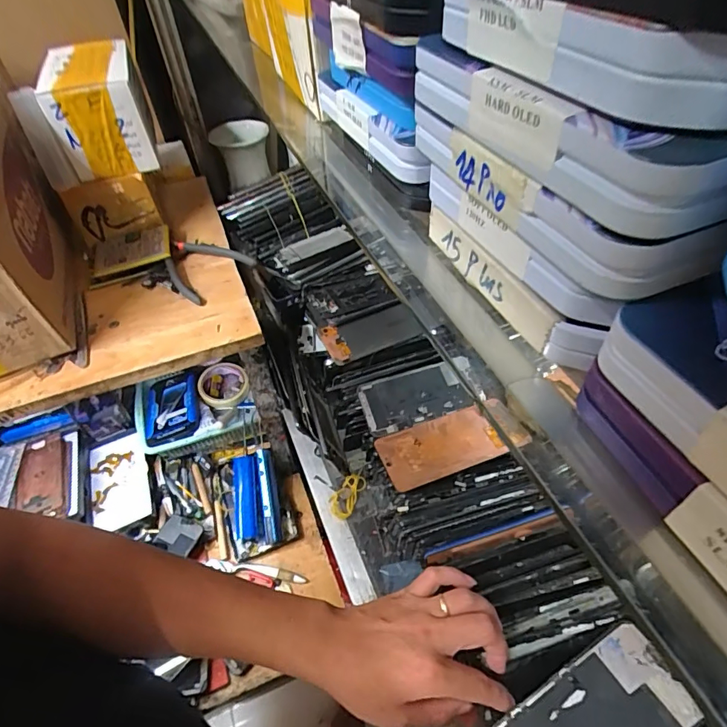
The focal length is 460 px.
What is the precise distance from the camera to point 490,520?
1.486 feet

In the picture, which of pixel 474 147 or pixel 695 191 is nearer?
pixel 695 191

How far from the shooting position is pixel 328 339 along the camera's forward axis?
565 millimetres

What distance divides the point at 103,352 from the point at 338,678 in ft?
1.251

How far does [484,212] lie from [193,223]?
1.905 ft

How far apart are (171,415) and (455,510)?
1.850 ft

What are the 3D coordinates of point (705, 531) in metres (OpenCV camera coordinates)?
(0.070, 0.034, 0.093)

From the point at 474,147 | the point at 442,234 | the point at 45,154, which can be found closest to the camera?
the point at 474,147

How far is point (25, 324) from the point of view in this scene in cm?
42.5

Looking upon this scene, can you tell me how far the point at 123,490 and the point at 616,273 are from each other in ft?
2.751

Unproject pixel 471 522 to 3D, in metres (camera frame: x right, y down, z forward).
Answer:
(0.107, 0.158, 0.452)

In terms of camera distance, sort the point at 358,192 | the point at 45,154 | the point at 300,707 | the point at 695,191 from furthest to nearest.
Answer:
the point at 300,707
the point at 45,154
the point at 358,192
the point at 695,191

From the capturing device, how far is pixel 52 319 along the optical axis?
0.445 meters

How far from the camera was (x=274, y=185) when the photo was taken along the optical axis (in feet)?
2.252

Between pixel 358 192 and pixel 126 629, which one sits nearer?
pixel 358 192

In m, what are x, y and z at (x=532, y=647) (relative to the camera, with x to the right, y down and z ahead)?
(0.144, 0.242, 0.388)

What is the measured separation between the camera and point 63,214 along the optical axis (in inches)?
20.92

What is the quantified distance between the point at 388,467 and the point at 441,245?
1.140ft

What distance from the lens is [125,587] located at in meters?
0.336

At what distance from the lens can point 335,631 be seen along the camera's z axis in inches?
14.28

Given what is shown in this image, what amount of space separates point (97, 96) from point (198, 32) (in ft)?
0.955

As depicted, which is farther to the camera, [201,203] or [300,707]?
[300,707]

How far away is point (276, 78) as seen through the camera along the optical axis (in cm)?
31.9
